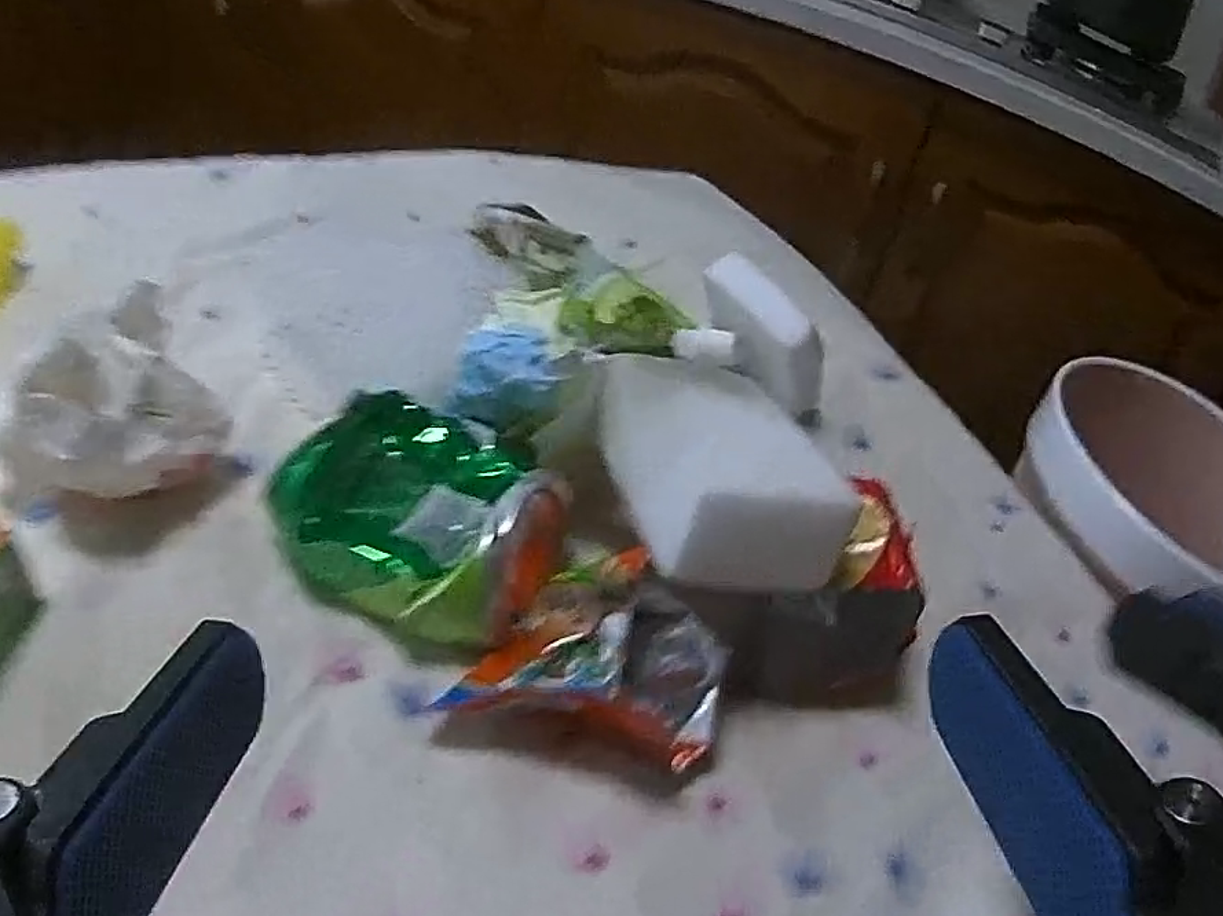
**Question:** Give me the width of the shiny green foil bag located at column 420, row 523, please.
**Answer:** About 0.081 m.

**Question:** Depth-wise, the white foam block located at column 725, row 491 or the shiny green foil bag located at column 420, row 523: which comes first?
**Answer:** The white foam block.

